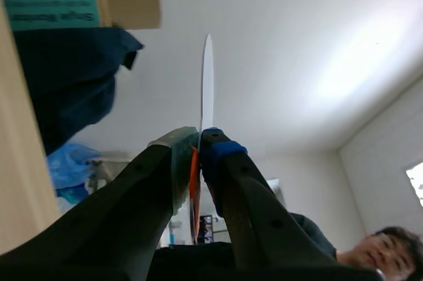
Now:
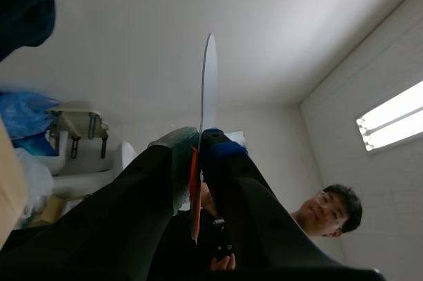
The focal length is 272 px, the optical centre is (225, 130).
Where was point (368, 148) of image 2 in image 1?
out of view
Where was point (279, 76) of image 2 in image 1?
[318, 124]
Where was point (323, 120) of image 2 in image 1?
[366, 169]
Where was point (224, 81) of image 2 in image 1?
[261, 131]
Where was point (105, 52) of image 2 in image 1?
[147, 107]
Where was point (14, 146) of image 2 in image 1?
[56, 196]
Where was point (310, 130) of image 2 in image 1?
[351, 178]
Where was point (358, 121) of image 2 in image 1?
[408, 172]
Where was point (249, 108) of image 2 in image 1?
[285, 155]
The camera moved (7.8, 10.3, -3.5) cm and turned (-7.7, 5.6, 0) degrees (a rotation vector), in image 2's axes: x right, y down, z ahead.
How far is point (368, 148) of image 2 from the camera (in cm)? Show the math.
Match in image 1: out of view, so can't triangulate
Depth ≈ 189.5 cm
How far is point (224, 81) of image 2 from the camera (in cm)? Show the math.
Match in image 1: (261, 131)
Lens distortion: small
With the camera's turn undone = (261, 131) rotated by (7.7, -5.6, 0) degrees = (234, 94)
Disparity in y = 94 − 81 = 13 px
Pixels from centre = 94 − 130 = -36 px
Depth = (focal length × move down − pixels from centre × move ahead) / disparity = (272 × 10.3 − (-36) × (-3.5)) / 13 = (2801.6 − 126) / 13 = 2675.6 / 13 = 205.8 cm
